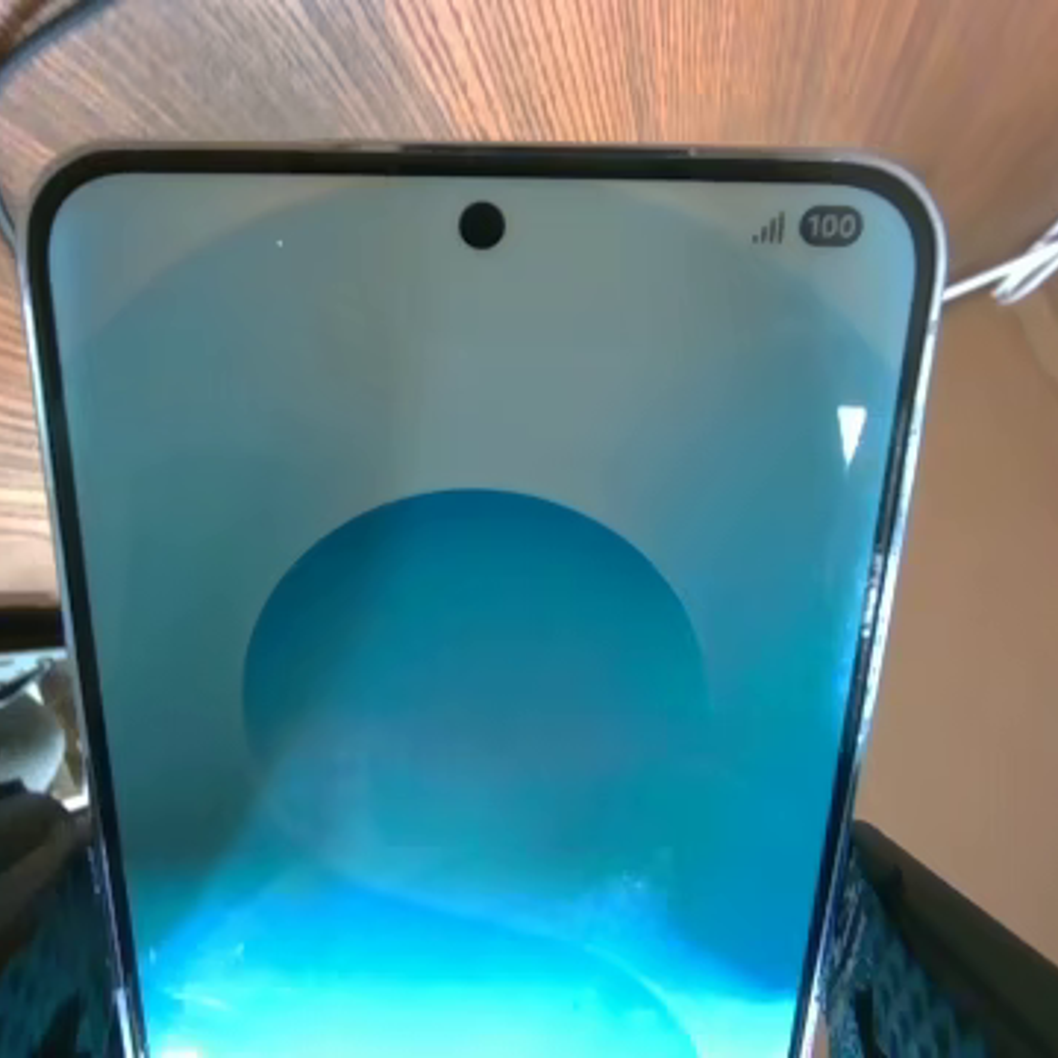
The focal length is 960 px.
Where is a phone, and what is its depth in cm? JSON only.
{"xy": [483, 395], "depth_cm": 7.5}
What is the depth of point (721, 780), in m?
0.085
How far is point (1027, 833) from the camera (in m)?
0.806
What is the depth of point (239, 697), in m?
0.083
